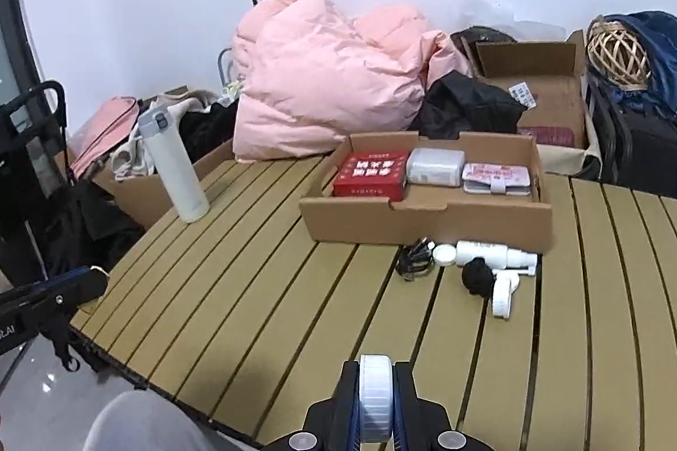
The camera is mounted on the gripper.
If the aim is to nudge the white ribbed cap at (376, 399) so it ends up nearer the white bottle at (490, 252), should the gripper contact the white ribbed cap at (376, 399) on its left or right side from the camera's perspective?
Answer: left
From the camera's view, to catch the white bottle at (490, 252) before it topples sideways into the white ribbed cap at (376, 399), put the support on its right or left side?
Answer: left
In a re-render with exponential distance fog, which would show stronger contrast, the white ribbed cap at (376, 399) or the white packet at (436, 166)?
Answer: the white ribbed cap
